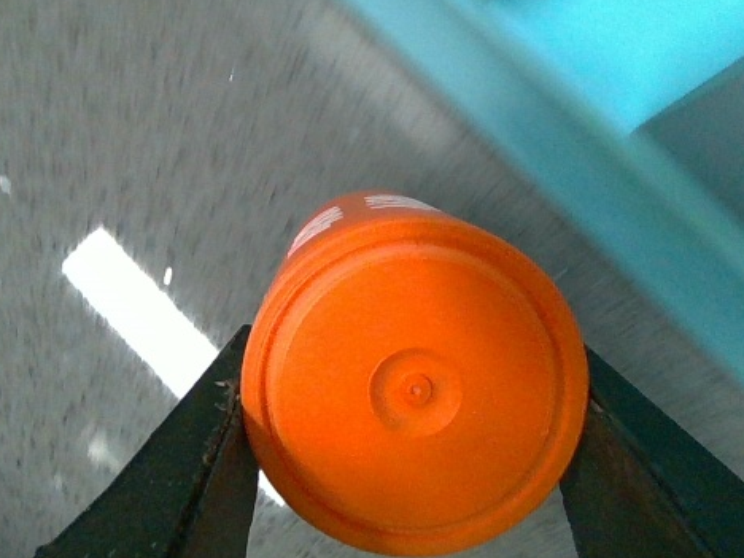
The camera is 25.3 cm above the counter.
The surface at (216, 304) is 0.0 cm above the counter.
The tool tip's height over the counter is 15.0 cm.
